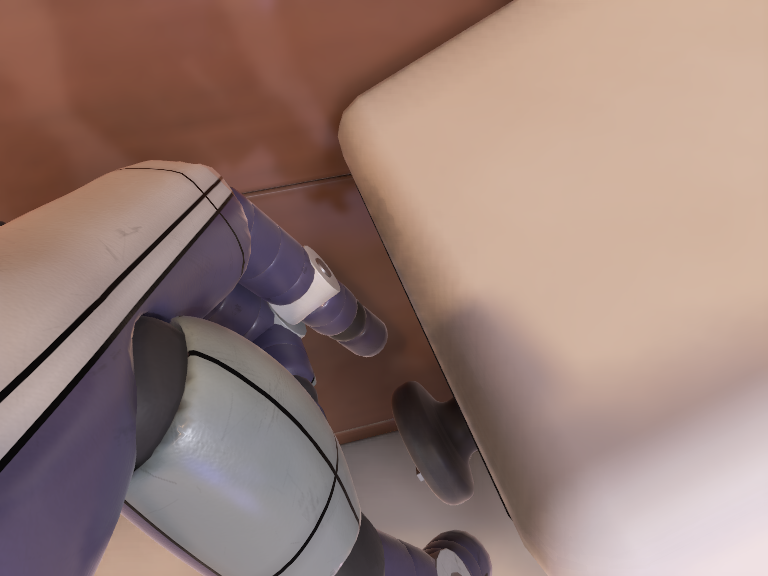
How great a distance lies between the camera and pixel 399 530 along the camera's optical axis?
271 millimetres

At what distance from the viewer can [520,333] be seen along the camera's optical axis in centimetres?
10.3

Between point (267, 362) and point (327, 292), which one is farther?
point (327, 292)

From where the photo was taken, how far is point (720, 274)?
93 mm

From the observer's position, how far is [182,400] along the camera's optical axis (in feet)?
0.26

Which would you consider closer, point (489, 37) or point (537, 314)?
point (537, 314)

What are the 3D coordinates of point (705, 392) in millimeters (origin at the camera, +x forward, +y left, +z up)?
(83, -43, -14)

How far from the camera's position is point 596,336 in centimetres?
9.6

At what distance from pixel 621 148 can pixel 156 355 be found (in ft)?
0.31

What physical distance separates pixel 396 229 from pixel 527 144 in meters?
0.04

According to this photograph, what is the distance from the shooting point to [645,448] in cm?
8.2

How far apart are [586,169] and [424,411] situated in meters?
0.08

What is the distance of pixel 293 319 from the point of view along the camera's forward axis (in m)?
0.16

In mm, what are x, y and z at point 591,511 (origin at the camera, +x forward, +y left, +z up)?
(81, -28, -30)

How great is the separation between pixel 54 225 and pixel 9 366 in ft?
0.10

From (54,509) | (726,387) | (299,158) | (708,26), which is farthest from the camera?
(299,158)

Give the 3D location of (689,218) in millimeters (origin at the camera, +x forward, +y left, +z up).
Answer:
(103, -51, 12)

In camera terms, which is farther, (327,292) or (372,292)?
(372,292)

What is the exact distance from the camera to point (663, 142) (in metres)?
0.12

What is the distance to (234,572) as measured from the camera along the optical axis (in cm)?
8.7

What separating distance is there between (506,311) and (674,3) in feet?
0.32

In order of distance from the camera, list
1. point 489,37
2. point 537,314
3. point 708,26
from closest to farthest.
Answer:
point 537,314 → point 708,26 → point 489,37
